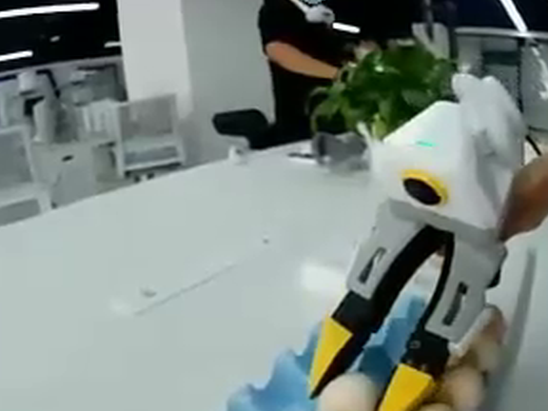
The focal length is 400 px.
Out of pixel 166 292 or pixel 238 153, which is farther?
pixel 238 153

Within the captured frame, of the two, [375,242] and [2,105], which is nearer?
[375,242]

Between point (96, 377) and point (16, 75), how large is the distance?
7.936 metres

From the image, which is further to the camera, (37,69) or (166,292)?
(37,69)

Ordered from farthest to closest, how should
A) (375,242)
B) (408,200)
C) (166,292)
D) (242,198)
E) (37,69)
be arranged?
1. (37,69)
2. (242,198)
3. (166,292)
4. (375,242)
5. (408,200)

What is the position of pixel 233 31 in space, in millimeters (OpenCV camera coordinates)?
(-332, -1606, 3462)

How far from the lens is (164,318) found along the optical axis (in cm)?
40.1

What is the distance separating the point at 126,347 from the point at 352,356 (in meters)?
0.227

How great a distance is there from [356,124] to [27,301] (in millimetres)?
786

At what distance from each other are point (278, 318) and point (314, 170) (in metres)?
0.721

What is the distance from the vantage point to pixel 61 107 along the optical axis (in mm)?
3027

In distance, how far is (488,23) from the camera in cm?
510.4

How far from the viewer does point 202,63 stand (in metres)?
3.306

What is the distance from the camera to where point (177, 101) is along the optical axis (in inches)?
134.38

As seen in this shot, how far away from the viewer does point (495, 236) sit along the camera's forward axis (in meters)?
0.203

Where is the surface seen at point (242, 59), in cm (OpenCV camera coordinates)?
(-26.0, -135.5, 358.2)

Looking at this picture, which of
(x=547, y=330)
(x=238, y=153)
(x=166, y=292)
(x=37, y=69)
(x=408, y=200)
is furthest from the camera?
(x=37, y=69)

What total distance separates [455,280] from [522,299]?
262mm

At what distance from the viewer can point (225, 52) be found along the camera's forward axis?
344.5cm

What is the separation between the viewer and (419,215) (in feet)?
0.754

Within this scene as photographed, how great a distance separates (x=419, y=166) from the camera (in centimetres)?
19.5

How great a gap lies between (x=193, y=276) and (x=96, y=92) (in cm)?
735.8

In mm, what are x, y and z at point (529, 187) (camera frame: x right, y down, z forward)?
(165, -17, 223)
